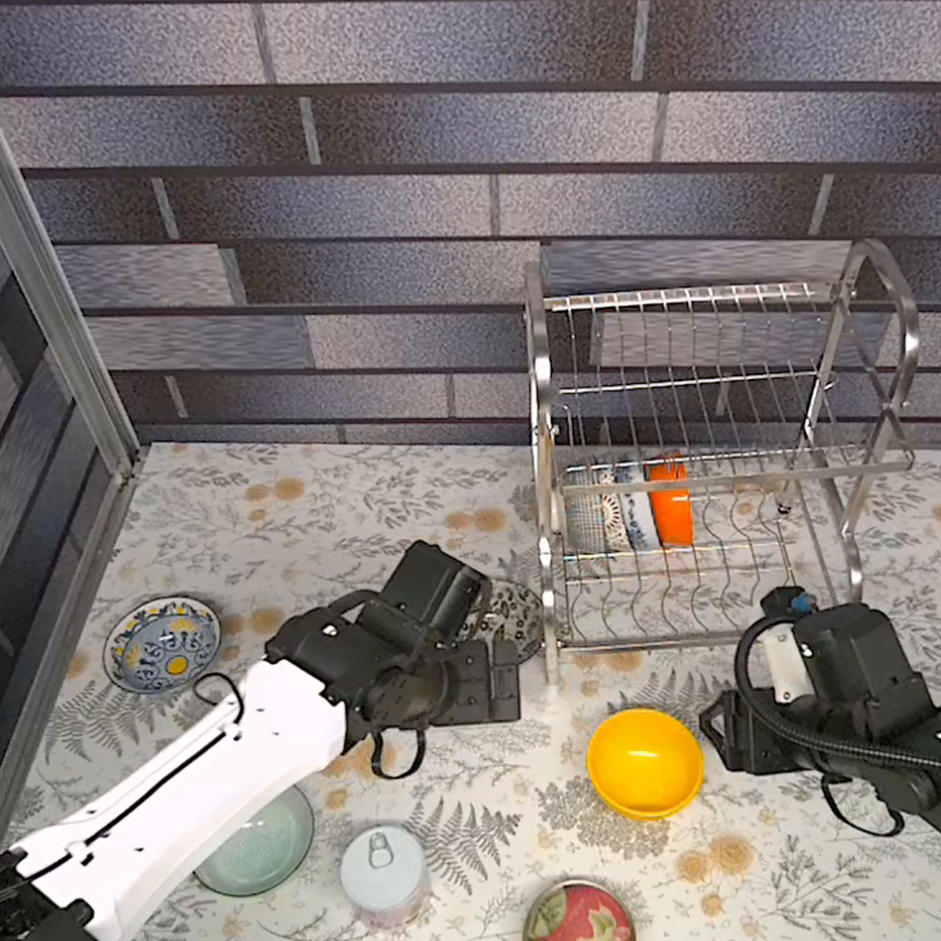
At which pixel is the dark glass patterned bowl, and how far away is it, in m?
(588, 511), 1.006 m
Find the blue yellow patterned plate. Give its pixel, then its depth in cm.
(163, 647), 102.8 cm
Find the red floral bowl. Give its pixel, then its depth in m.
(580, 940), 0.806 m
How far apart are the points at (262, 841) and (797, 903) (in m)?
0.51
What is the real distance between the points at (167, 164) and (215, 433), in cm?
38.0
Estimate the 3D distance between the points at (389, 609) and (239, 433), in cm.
70.6
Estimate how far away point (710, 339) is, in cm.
114.8
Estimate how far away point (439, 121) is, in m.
0.94
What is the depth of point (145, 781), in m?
0.48
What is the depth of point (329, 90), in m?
0.91
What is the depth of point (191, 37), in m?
0.87
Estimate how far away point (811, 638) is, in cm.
65.0
